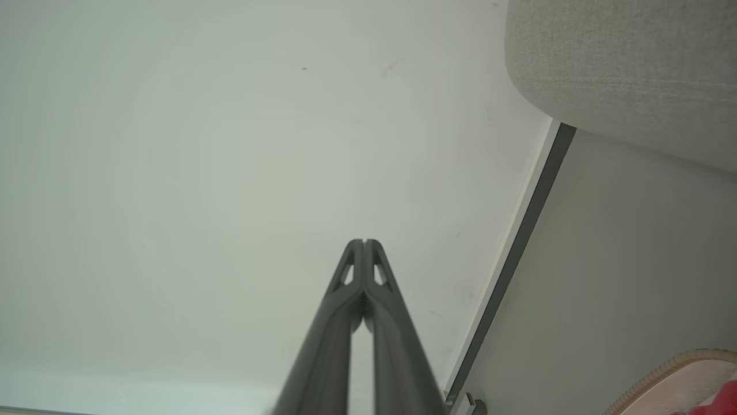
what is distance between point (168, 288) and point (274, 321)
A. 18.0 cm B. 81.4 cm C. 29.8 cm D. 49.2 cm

C.

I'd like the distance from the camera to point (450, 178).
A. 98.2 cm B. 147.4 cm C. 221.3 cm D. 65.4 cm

D.

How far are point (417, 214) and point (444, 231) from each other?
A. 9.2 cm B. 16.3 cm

A.

